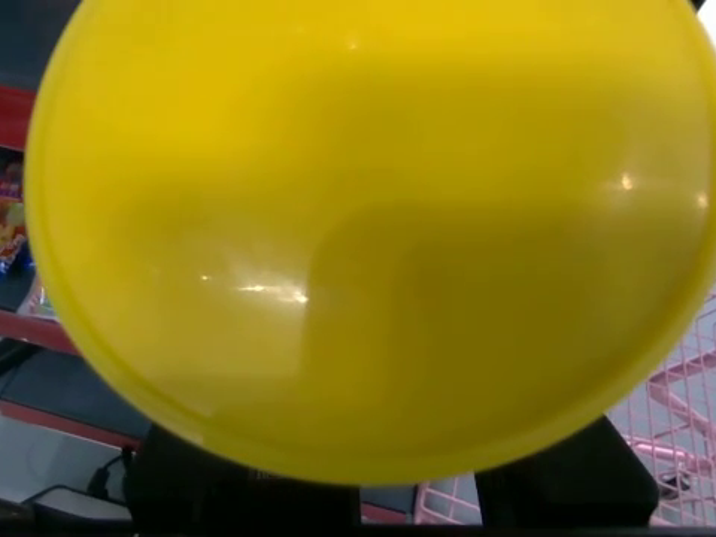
Query: What's the range from the camera to the spot at pixel column 14, row 263, in centimeters?
Result: About 67.5 centimeters.
Query: From the camera's point of view, which is nearer: the spot at pixel column 39, row 475 or the spot at pixel column 21, row 297?
Result: The spot at pixel column 21, row 297.
Query: The spot at pixel column 14, row 431 and the spot at pixel column 27, row 66: which is further from the camera?
Result: The spot at pixel column 14, row 431.
Query: How much is the distance from the spot at pixel column 27, row 66 to the spot at pixel column 39, row 475, in centimeters?
Result: About 99.7 centimeters.
Query: Could you tell me how far apart the spot at pixel column 14, row 431 and the spot at pixel column 14, row 263 really are, in centimeters?
Result: About 56.0 centimeters.
